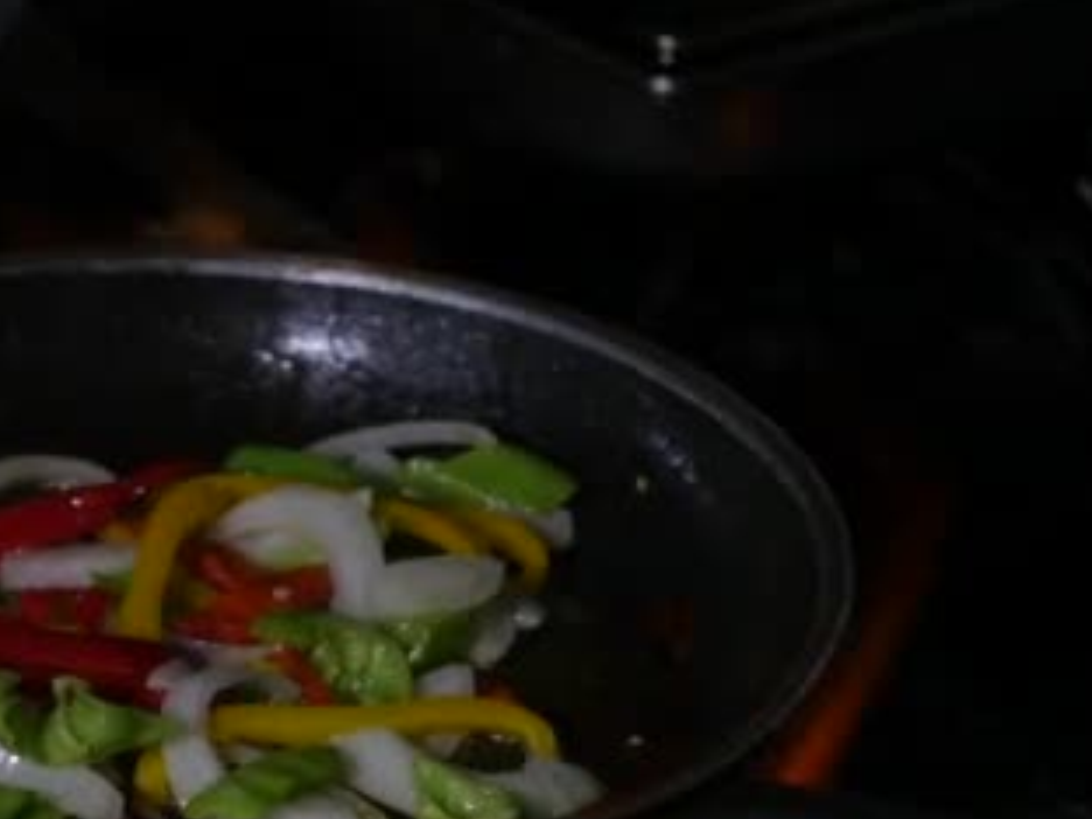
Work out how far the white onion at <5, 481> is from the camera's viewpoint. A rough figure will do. About 94 cm.
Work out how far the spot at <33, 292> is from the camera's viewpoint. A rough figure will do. About 97 cm.
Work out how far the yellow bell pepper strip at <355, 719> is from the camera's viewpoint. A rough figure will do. About 84 cm.
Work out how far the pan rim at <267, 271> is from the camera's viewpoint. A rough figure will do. About 96 cm.
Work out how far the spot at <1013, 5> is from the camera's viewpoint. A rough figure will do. About 111 cm.
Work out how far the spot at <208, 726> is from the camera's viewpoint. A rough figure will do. About 84 cm.
